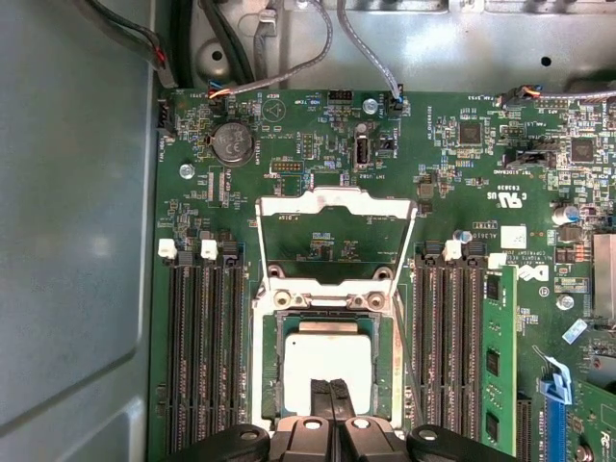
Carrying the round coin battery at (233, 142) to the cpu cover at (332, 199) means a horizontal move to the right in the frame.
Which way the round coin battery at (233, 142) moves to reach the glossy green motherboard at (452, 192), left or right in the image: right.
